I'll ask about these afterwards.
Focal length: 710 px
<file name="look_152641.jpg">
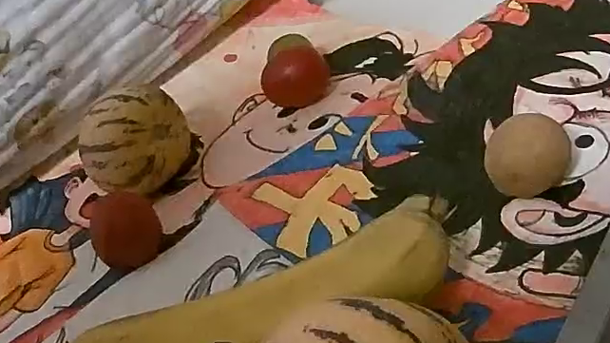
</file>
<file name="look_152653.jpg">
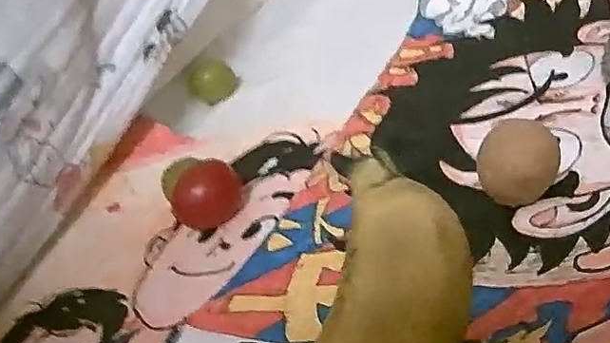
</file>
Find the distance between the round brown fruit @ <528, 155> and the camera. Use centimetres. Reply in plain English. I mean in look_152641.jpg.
I'd say 21.8 cm.
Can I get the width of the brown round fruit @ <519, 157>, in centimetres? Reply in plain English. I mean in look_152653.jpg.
Somewhere near 2.7 cm.
